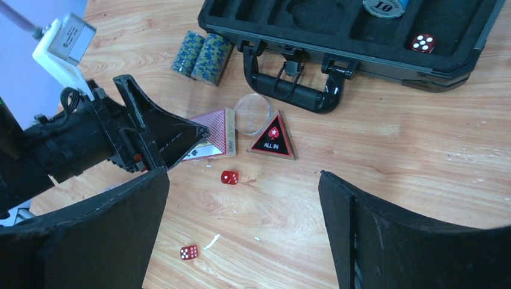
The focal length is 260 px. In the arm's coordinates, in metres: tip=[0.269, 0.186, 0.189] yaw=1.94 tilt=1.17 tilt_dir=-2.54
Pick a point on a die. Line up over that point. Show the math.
Die: at (423, 43)
Spot straight below the gripper: (322, 189)
Error right in the picture: about 0.112 m
Error up in the picture: about 0.123 m
Picture right, in the arm's axes = (cos(yaw), sin(yaw)) = (cos(1.94), sin(1.94)) = (-0.361, 0.933)
Picture up, in the arm's axes = (-sin(yaw), cos(yaw)) = (-0.933, -0.361)
Move = error right * picture right + error up * picture up = 0.112 * (-0.361, 0.933) + 0.123 * (-0.933, -0.361) = (-0.155, 0.060) m
New position = tip + move = (0.269, 0.186) + (-0.155, 0.060) = (0.114, 0.246) m
Distance to move = sqrt((-0.155)^2 + 0.060^2) = 0.166 m
Lined up already (within 0.02 m)? 0.166 >= 0.02, so no
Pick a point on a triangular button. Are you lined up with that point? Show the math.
Triangular button: at (272, 144)
Spot straight below the gripper: (322, 189)
Error right in the picture: about -0.058 m
Error up in the picture: about 0.057 m
Picture right, in the arm's axes = (cos(yaw), sin(yaw)) = (cos(1.94), sin(1.94)) = (-0.361, 0.933)
Picture up, in the arm's axes = (-sin(yaw), cos(yaw)) = (-0.933, -0.361)
Move = error right * picture right + error up * picture up = -0.058 * (-0.361, 0.933) + 0.057 * (-0.933, -0.361) = (-0.032, -0.075) m
New position = tip + move = (0.269, 0.186) + (-0.032, -0.075) = (0.237, 0.111) m
Distance to move = sqrt((-0.032)^2 + (-0.075)^2) = 0.082 m
Lined up (within 0.02 m)? 0.082 >= 0.02, so no
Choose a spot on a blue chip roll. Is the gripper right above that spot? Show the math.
Blue chip roll: at (188, 52)
Spot straight below the gripper: (322, 189)
Error right in the picture: about -0.181 m
Error up in the picture: about 0.209 m
Picture right, in the arm's axes = (cos(yaw), sin(yaw)) = (cos(1.94), sin(1.94)) = (-0.361, 0.933)
Picture up, in the arm's axes = (-sin(yaw), cos(yaw)) = (-0.933, -0.361)
Move = error right * picture right + error up * picture up = -0.181 * (-0.361, 0.933) + 0.209 * (-0.933, -0.361) = (-0.130, -0.244) m
New position = tip + move = (0.269, 0.186) + (-0.130, -0.244) = (0.139, -0.058) m
Distance to move = sqrt((-0.130)^2 + (-0.244)^2) = 0.276 m
Lined up (within 0.02 m)? 0.276 >= 0.02, so no
